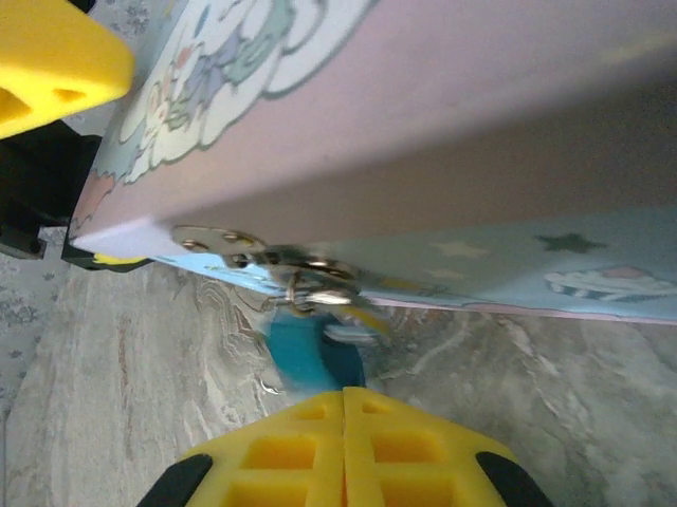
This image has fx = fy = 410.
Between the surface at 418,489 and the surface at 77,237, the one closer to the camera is the surface at 418,489.
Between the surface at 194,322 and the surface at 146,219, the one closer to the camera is the surface at 146,219.
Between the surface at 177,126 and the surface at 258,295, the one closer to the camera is the surface at 177,126.
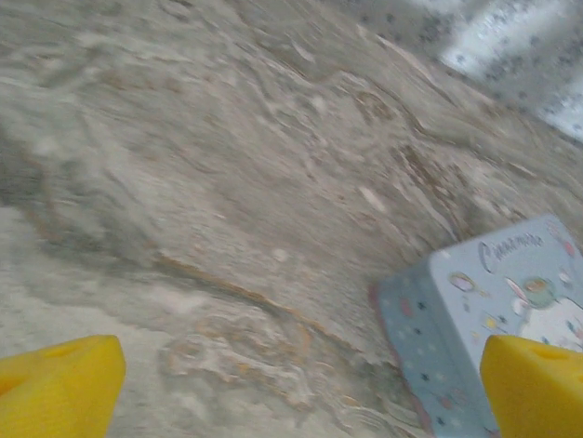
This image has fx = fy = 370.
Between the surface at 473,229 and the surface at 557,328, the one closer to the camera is the surface at 557,328.
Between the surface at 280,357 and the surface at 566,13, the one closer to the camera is the surface at 280,357.
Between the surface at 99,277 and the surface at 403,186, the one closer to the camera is the surface at 99,277.
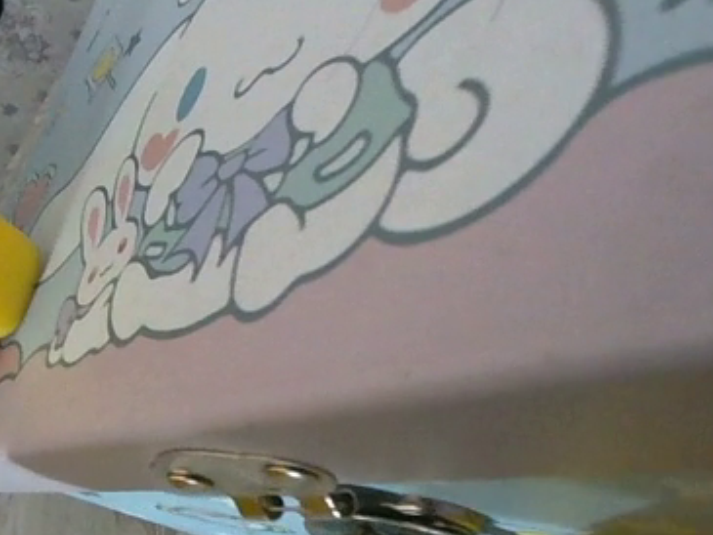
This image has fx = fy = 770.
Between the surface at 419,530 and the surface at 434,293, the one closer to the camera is the surface at 434,293.
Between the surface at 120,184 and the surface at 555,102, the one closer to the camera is the surface at 555,102.
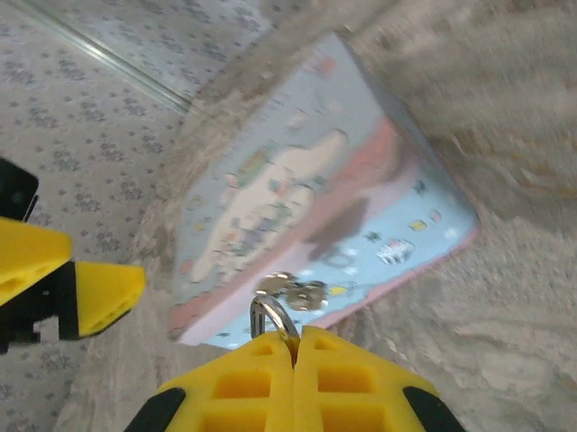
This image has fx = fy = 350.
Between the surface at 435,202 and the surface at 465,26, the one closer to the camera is the surface at 435,202.
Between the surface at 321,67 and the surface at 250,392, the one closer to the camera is the surface at 250,392.
